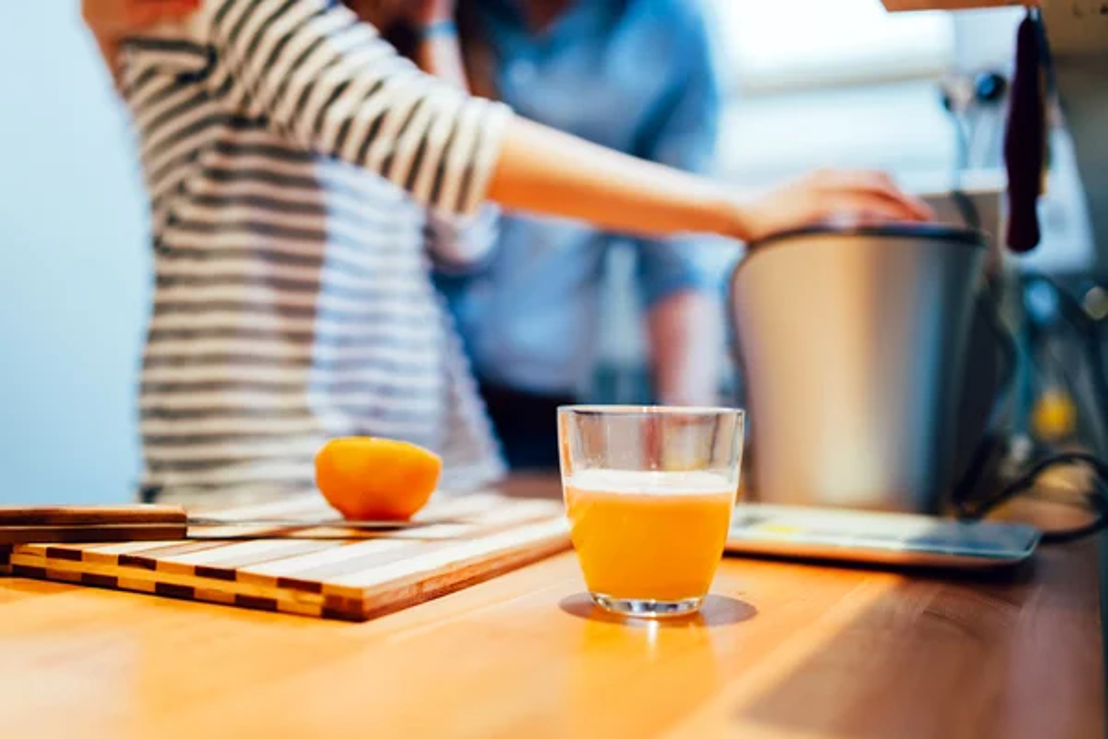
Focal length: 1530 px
Prompt: Measure the width of the drinking glass at <649, 501> from the image. No need to be exact. Reply in plain English.
Response: Best guess: 8 cm.

Prompt: Is the metal appliance body's width under 10 cm?
Response: No.

Prompt: Which sits in front relative to the camera, the metal appliance body or the drinking glass at <649, 501>? Reply in plain English.
Response: The drinking glass, I think.

